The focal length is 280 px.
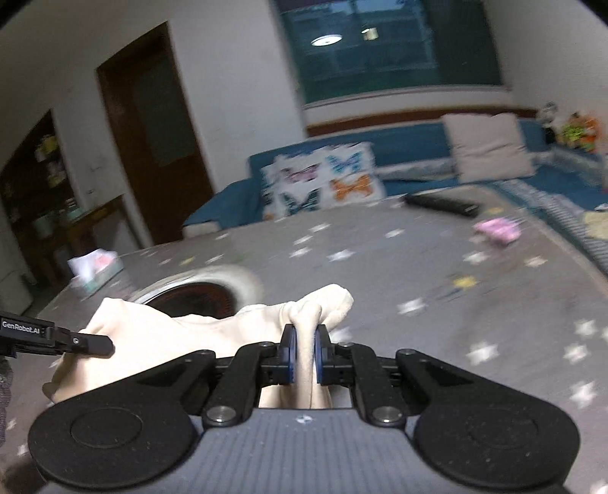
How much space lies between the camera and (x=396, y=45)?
1.897 meters

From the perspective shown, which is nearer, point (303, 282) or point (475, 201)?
point (303, 282)

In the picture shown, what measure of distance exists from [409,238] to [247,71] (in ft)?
6.207

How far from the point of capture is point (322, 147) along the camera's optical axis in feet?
5.260

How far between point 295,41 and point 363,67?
66.3cm

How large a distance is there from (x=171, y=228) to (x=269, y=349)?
8.836 ft

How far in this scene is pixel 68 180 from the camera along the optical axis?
84.89 inches

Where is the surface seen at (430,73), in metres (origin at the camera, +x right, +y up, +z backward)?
(1.167, 1.745, -1.974)

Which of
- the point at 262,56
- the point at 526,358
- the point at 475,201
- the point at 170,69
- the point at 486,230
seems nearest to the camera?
the point at 526,358

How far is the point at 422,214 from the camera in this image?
1.537ft

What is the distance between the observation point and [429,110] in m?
1.811

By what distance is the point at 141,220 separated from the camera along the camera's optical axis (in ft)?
7.613

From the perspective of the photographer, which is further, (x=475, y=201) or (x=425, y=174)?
(x=425, y=174)

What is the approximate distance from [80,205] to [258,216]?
86.75 inches

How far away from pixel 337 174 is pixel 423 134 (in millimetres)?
686

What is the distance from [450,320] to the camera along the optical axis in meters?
0.247

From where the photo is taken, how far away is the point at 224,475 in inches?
1.47

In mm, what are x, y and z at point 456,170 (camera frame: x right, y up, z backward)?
(985, 601, -1563)

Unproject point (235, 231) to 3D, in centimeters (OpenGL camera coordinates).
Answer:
(-15.3, 7.0, -62.2)

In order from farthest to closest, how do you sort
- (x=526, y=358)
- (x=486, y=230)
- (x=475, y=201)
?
(x=475, y=201) → (x=486, y=230) → (x=526, y=358)

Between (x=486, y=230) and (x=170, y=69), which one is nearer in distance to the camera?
(x=486, y=230)

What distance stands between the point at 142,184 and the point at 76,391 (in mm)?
2567

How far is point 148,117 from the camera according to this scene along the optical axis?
2.028 m
